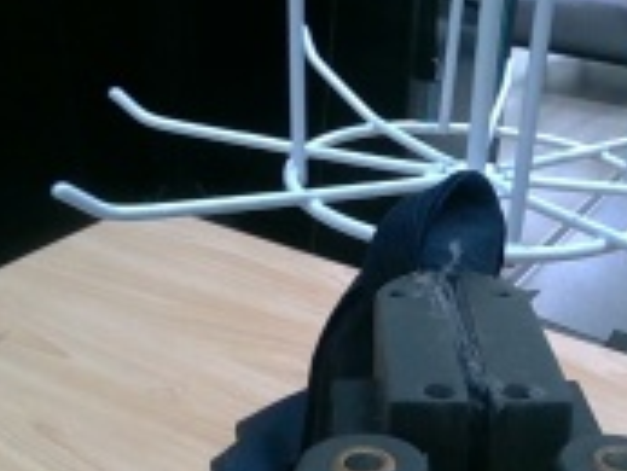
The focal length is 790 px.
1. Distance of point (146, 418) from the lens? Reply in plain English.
Maybe 0.433 m.
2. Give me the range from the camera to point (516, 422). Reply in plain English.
It's roughly 0.077 m from the lens.
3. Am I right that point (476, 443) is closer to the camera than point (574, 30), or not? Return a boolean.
true
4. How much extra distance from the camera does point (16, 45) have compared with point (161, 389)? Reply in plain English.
Close to 0.773 m.
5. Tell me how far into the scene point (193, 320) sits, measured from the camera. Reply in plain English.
Its depth is about 0.524 m.
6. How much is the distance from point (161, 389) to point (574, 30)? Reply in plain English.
I get 2.842 m.
